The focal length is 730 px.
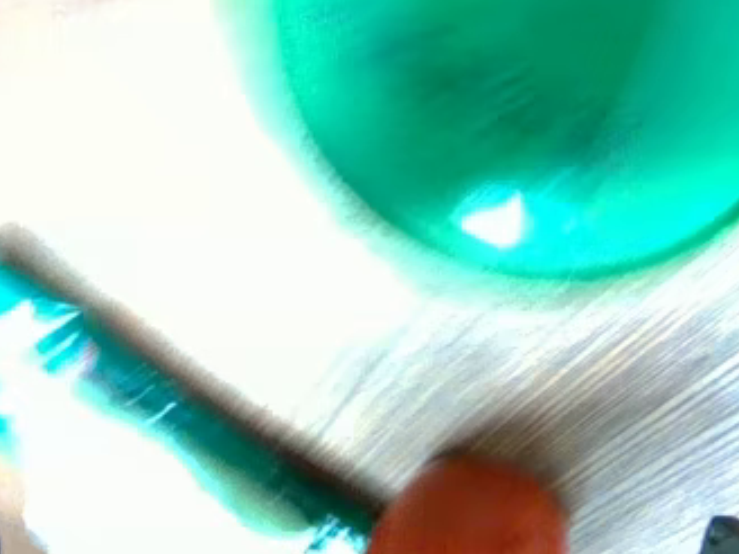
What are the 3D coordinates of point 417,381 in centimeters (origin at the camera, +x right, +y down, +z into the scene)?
(1.5, 3.3, 23.2)

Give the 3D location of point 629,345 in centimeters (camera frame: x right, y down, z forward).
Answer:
(6.7, 1.8, 19.1)

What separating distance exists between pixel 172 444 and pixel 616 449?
0.160 metres

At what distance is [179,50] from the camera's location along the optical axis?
0.204m

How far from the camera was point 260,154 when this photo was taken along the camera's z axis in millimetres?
211

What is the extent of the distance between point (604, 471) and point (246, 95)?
151mm

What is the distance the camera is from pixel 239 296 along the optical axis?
0.812 feet

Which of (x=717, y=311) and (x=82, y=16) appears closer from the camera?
(x=717, y=311)

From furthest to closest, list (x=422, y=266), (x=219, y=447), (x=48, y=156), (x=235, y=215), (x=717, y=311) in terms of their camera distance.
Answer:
1. (x=219, y=447)
2. (x=48, y=156)
3. (x=235, y=215)
4. (x=422, y=266)
5. (x=717, y=311)

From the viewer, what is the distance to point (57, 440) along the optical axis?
28.1 centimetres

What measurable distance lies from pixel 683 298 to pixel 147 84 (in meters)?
0.159

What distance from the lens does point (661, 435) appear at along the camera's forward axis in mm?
203

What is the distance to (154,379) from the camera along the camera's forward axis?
28.3cm

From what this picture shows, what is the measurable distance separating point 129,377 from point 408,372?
0.388 ft

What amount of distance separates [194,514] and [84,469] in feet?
0.160

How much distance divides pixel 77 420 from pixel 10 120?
0.114 metres

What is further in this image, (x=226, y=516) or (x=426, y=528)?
(x=226, y=516)

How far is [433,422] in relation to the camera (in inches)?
9.40

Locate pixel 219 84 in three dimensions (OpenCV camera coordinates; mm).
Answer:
(-42, -54, 204)

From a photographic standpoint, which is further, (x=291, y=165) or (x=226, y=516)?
(x=226, y=516)

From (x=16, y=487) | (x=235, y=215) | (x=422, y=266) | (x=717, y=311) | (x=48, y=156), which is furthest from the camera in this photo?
(x=16, y=487)

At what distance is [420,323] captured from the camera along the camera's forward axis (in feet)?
0.716

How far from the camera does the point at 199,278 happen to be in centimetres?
25.2
